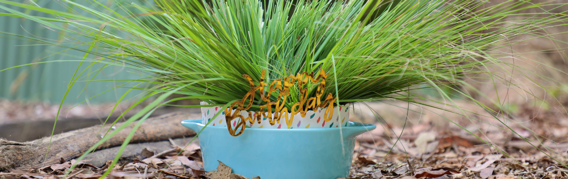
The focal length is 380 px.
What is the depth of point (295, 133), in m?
0.470
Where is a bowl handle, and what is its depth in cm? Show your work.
Location: (357, 129)
Edges: (343, 132), (376, 125)
Size in the image = √((376 - 343)² + (132 - 125)²) = 34 px
True size ≈ 4.5 cm
Depth = focal length · true size / size in the image = 380 · 4.5 / 34 = 50.3 cm
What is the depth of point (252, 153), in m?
0.484
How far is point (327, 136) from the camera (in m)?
0.487
